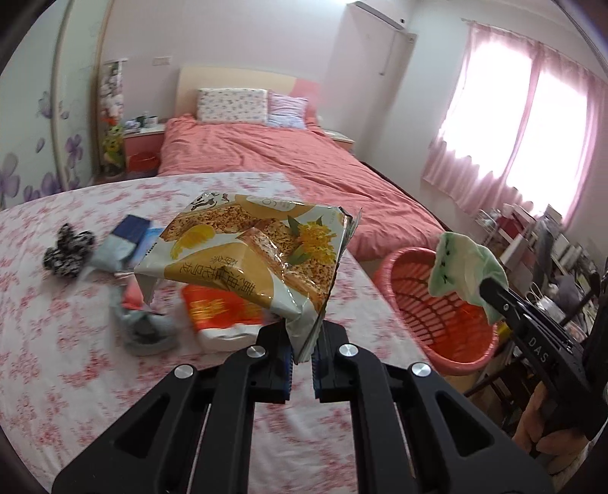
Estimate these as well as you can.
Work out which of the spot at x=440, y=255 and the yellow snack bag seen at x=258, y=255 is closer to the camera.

yellow snack bag seen at x=258, y=255

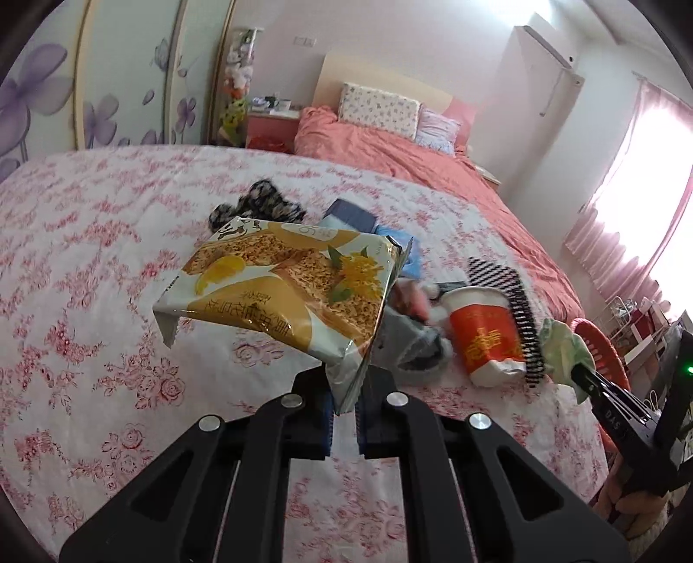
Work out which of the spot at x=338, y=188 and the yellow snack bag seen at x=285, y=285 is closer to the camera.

yellow snack bag seen at x=285, y=285

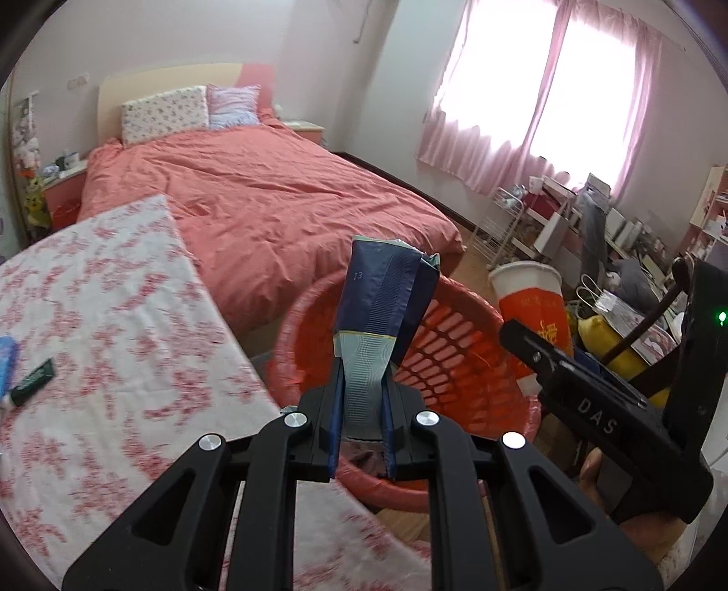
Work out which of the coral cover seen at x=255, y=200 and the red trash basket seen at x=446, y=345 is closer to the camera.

red trash basket

